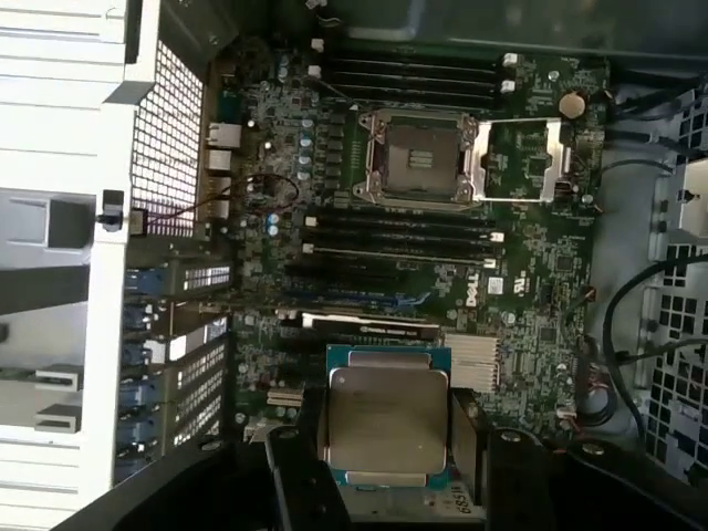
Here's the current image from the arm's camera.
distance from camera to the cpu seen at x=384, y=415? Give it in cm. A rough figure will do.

16cm or so.

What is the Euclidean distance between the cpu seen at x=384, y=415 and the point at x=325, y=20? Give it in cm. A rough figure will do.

They're about 29cm apart.

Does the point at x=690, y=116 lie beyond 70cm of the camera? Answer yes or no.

No.

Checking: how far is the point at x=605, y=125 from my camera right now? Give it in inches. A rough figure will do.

Depth: 14in.

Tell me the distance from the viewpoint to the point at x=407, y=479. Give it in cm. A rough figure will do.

It's 16cm away.

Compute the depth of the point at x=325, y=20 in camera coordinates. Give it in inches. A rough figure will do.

Looks like 13in.

